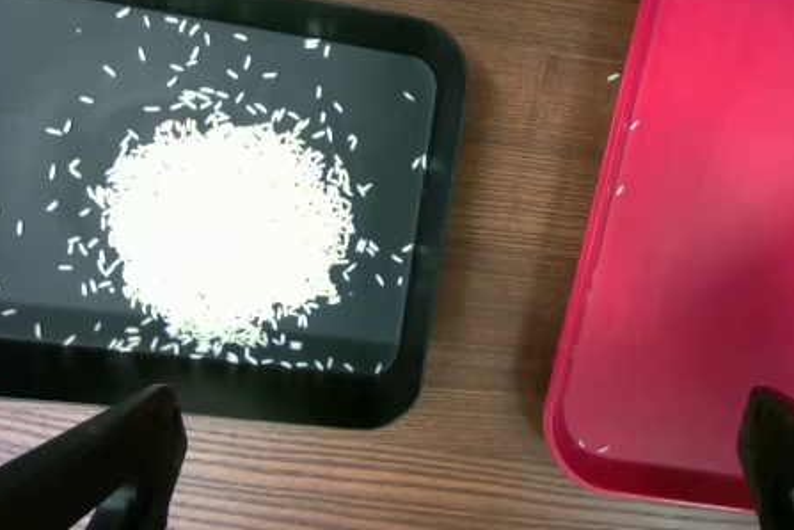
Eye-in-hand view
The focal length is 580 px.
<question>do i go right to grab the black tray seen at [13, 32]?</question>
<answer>no</answer>
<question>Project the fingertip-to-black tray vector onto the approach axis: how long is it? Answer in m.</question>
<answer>0.198 m forward.</answer>
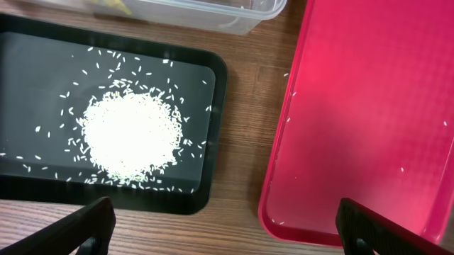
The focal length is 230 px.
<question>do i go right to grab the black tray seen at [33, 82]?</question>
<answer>no</answer>
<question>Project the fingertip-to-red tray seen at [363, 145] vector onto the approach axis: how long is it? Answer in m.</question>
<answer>0.214 m forward.</answer>
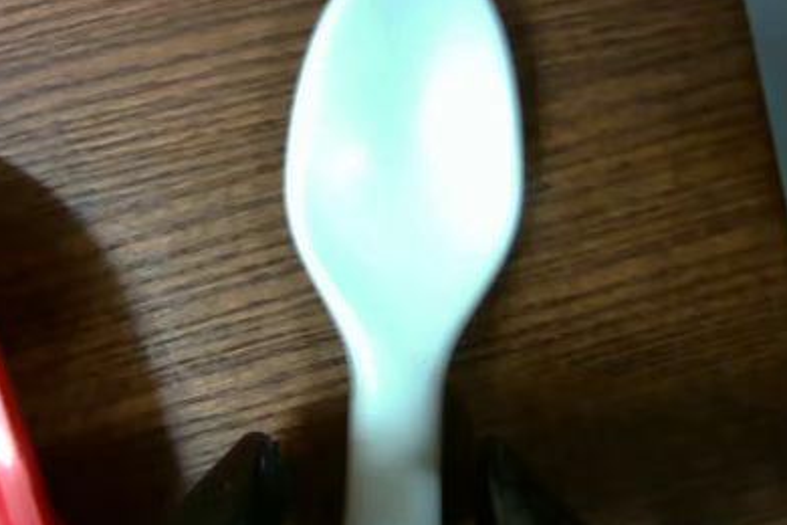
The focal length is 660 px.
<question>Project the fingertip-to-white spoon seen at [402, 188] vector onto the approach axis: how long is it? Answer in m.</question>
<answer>0.015 m forward.</answer>
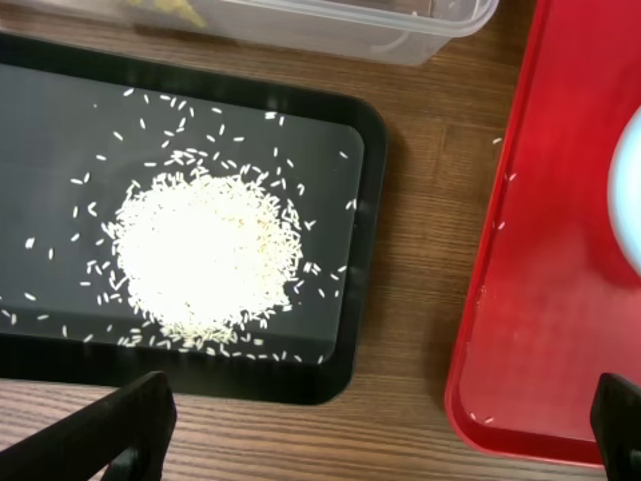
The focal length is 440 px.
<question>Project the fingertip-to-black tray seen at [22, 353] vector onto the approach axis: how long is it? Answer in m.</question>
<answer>0.140 m forward.</answer>
